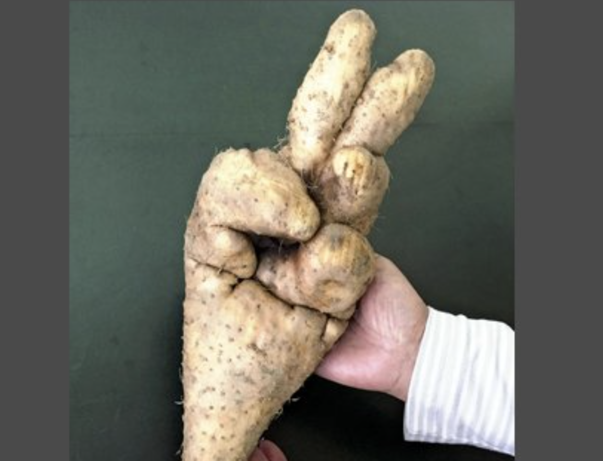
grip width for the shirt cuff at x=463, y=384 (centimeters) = 9.5
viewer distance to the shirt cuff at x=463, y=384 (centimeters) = 77.6
